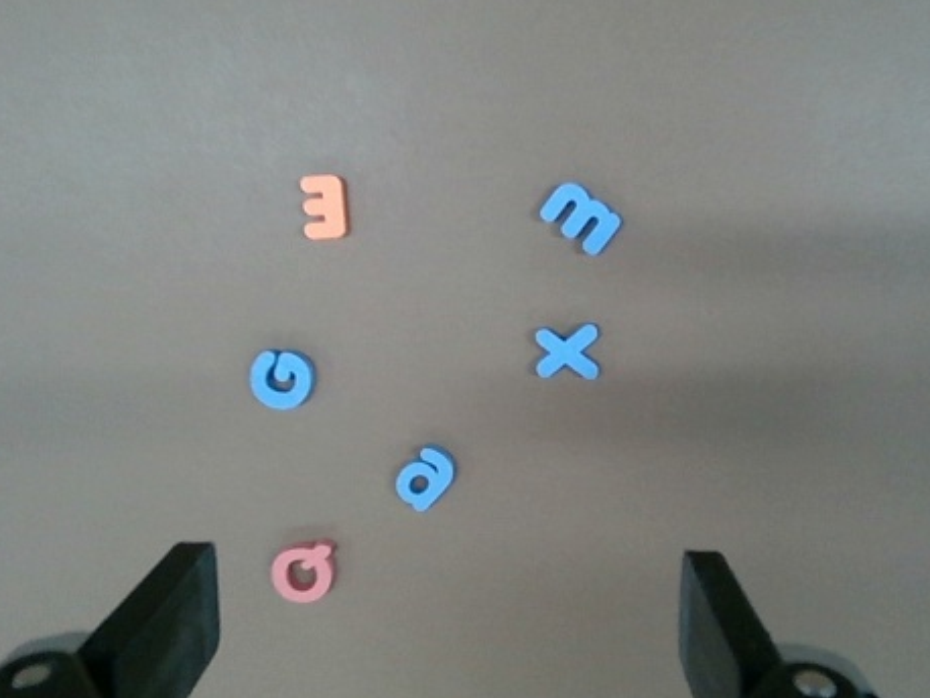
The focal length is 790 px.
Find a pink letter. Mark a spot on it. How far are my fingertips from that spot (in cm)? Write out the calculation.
Where the fingertips would meet: pixel (450, 588), depth ~ 16.4 cm
Pink letter: pixel (307, 569), depth ~ 43.2 cm
Ahead = object depth - fingertip depth = 43.2 - 16.4 = 26.8 cm
Right of the fingertips ~ -9.6 cm
Down from the fingertips ~ 9.1 cm
Straight-line distance = sqrt(ahead**2 + right**2 + down**2) = sqrt(26.8**2 + (-9.6)**2 + 9.1**2) = 29.9 cm
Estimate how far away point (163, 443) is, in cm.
42.7
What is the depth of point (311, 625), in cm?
44.0
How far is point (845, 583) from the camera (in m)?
0.434
